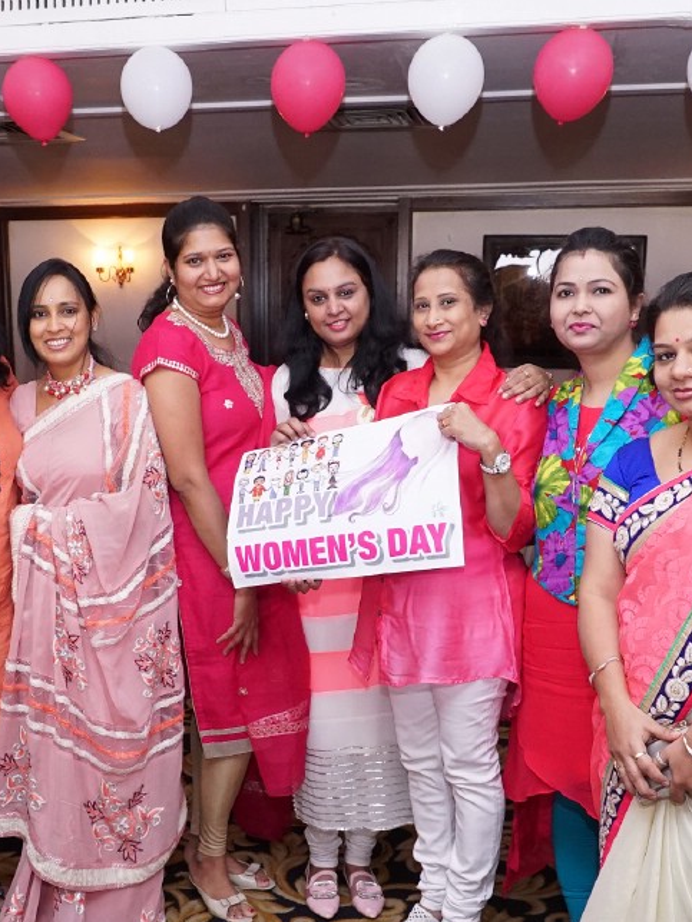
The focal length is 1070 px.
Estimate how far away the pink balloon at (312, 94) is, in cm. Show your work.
Opposite edges: (308, 39), (308, 136)
Actual size ≈ 29.6 cm
Size in pixels = 136 − 39 = 97 px
Depth = focal length × actual size / size in pixels = 1070 × 29.6 / 97 = 326.5 cm
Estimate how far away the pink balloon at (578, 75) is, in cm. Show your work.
Opposite edges: (572, 26), (572, 122)
Actual size ≈ 27.7 cm
Size in pixels = 122 − 26 = 96 px
Depth = focal length × actual size / size in pixels = 1070 × 27.7 / 96 = 308.7 cm
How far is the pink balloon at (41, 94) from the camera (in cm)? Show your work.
Opposite edges: (40, 55), (40, 143)
Actual size ≈ 27.6 cm
Size in pixels = 143 − 55 = 88 px
Depth = focal length × actual size / size in pixels = 1070 × 27.6 / 88 = 335.6 cm
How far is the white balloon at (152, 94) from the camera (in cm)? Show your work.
Opposite edges: (156, 46), (156, 132)
Actual size ≈ 26.6 cm
Size in pixels = 132 − 46 = 86 px
Depth = focal length × actual size / size in pixels = 1070 × 26.6 / 86 = 331.0 cm
